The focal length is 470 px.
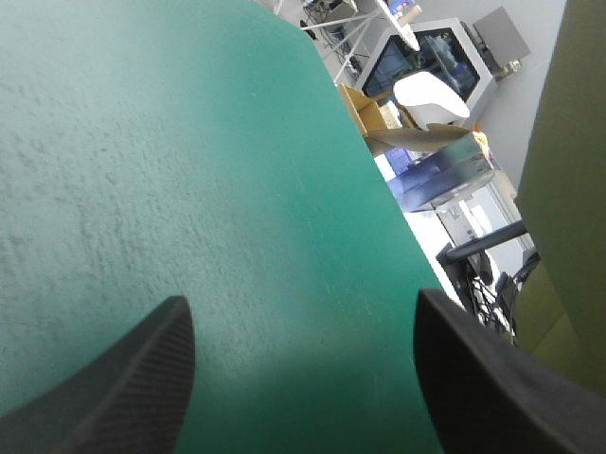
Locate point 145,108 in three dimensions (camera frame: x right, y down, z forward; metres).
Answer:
(-0.133, -0.083, 0.407)

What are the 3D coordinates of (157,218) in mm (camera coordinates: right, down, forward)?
(-107, 11, 354)

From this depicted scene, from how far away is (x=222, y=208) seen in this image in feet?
1.39

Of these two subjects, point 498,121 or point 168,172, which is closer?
point 168,172

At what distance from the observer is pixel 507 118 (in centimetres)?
421.9

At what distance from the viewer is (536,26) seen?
407.4cm

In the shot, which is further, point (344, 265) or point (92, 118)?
point (344, 265)

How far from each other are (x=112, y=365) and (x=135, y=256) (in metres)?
0.24

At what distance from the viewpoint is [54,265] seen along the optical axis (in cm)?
27.0

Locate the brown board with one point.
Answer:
(568,188)

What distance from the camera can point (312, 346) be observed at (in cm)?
42.7

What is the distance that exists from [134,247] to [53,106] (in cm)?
11.4

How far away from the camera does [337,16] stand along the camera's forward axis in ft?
12.00

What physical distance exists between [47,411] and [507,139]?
4606mm

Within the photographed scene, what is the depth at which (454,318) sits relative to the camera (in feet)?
0.33

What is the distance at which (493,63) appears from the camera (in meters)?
4.20

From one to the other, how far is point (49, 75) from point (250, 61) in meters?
0.34
